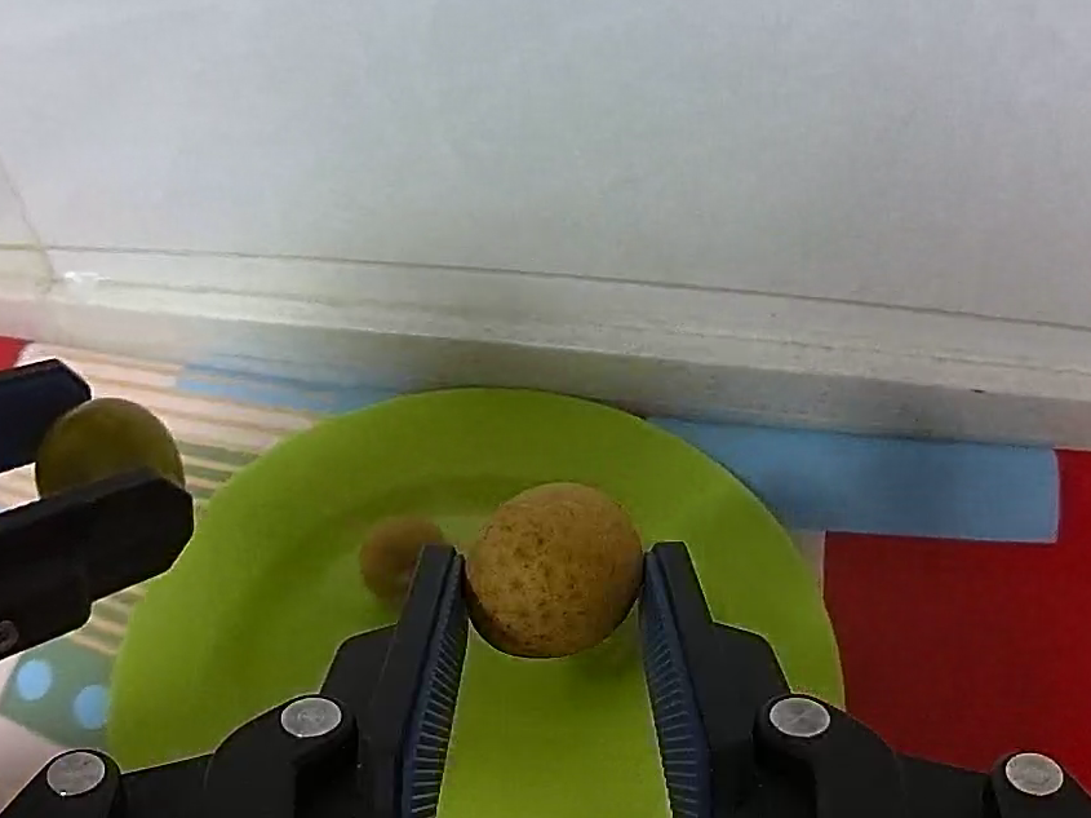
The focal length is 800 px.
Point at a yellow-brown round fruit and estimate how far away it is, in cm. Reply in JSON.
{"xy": [558, 552], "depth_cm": 11.0}
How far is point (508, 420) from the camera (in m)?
0.275
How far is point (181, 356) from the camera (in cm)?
30.8
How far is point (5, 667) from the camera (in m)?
0.227
